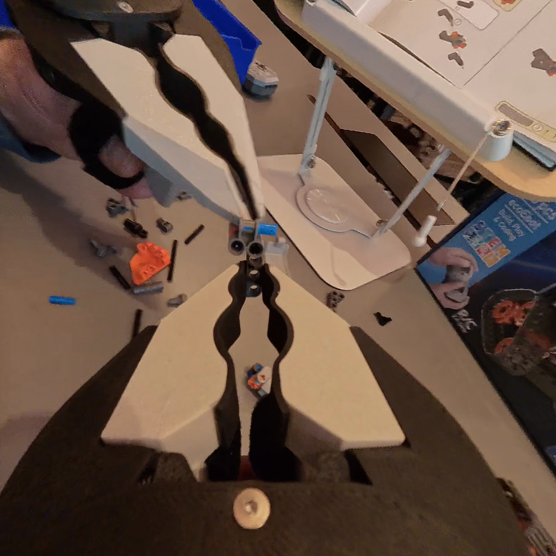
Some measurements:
How far into the scene is the open booklet at (464, 8), counting from the camera?
260 mm.

For this image, determine the depth of the spot at (376, 363).
83 mm.

Work out how far the grey double-tube connector at (245, 244) is from the camera's viewpoint.
129 mm.

Say the depth of the loose blue pin at (62, 300).
211 mm.

Now determine: the spot at (482, 5) or the stand at (337, 215), which is farther from the camera?
The stand at (337, 215).

please estimate depth for the spot at (394, 164)
608 mm.

Who's farther from the camera here, the spot at (104, 107) or the spot at (342, 122)?
The spot at (342, 122).

Say which is more distant from the camera: the spot at (79, 52) or the spot at (283, 82).
The spot at (283, 82).

